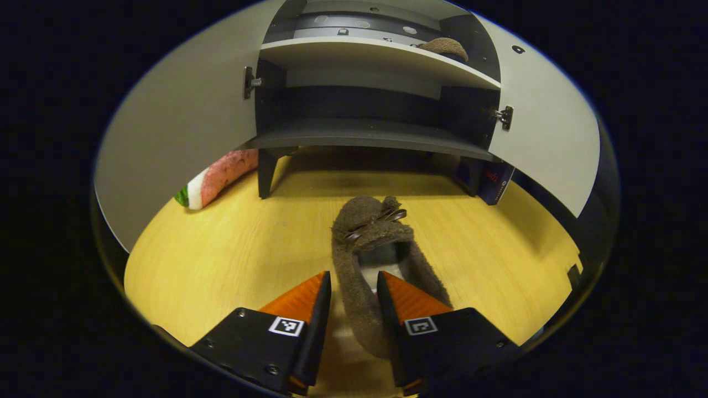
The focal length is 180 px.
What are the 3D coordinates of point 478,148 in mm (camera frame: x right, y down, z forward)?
(261, -129, 286)

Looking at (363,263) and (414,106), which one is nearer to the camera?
(363,263)

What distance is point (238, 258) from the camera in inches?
7.96

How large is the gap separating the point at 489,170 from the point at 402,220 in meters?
0.26

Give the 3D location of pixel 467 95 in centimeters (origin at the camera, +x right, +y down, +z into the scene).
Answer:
(29.4, -31.5, 30.3)

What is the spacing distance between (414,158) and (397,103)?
0.20 metres

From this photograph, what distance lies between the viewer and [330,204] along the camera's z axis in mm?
312

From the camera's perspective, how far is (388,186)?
37.3cm

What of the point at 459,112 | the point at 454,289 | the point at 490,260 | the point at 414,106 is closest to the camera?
the point at 454,289

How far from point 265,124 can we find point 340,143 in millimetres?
158

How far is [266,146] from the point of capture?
0.23 metres

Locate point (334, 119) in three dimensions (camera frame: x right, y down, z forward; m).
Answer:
(-0.046, -0.227, 0.376)

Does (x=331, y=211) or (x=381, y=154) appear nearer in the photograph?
(x=331, y=211)

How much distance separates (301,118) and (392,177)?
0.938ft

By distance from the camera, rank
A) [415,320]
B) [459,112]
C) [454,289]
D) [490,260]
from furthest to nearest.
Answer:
[459,112] > [490,260] > [454,289] > [415,320]

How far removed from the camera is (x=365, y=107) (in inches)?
16.91

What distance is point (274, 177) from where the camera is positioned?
37.9cm

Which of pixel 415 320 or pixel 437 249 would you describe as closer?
pixel 415 320

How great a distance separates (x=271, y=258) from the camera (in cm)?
21.1

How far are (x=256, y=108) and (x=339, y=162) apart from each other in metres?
0.27

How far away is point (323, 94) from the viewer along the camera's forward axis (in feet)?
1.29

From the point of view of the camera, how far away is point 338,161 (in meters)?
0.46

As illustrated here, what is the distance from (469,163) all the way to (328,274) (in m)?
0.38
